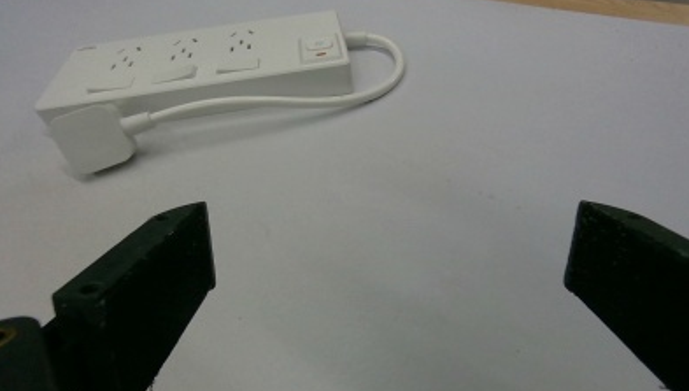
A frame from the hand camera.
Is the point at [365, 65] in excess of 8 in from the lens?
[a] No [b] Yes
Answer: b
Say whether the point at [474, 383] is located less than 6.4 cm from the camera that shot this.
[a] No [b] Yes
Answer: a
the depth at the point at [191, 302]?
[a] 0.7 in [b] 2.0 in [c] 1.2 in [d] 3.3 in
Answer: d
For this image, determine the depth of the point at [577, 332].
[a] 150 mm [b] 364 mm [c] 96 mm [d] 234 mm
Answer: a
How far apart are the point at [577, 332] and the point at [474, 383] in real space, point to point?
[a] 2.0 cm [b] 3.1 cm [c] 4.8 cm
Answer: c
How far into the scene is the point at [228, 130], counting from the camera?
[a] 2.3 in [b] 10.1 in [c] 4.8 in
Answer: b
